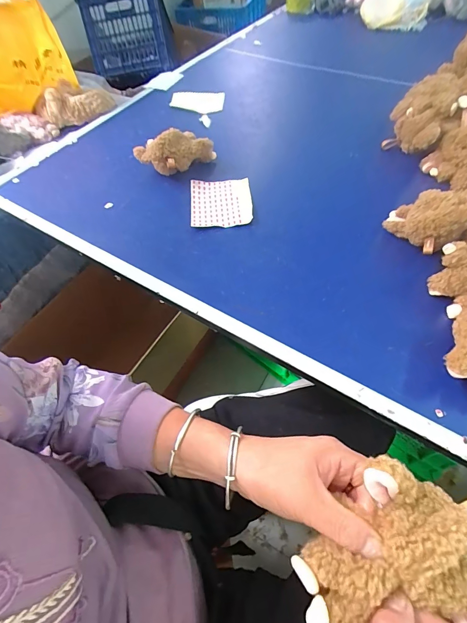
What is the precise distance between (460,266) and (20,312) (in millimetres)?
793

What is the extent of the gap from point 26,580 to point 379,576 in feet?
0.71

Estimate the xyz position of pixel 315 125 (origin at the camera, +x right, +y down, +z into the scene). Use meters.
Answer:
(0.168, -0.383, 0.669)

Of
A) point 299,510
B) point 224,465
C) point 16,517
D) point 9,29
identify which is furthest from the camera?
point 9,29

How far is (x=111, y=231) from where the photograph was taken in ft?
1.67

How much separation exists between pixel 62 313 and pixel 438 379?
753 mm

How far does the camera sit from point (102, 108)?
0.70 m

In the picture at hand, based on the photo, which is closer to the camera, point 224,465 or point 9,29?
point 224,465

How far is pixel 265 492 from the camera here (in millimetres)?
244

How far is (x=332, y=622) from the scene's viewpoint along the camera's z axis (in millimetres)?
199

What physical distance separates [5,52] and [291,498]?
85.0 cm

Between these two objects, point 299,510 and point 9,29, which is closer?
point 299,510

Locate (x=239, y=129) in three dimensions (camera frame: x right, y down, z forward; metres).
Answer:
(0.011, -0.369, 0.659)

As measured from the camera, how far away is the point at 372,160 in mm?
588

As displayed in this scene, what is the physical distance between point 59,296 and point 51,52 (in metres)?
0.49

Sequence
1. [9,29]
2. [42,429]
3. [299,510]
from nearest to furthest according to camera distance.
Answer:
[299,510]
[42,429]
[9,29]

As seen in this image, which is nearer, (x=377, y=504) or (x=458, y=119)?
(x=377, y=504)

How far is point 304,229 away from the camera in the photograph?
1.721 ft

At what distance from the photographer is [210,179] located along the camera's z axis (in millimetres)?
570

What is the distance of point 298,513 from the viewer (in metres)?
0.23

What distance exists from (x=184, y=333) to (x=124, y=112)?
0.50 metres

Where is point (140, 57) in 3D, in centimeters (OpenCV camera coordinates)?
(-36.8, -100.3, 128.6)

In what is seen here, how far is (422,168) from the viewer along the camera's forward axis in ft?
1.82
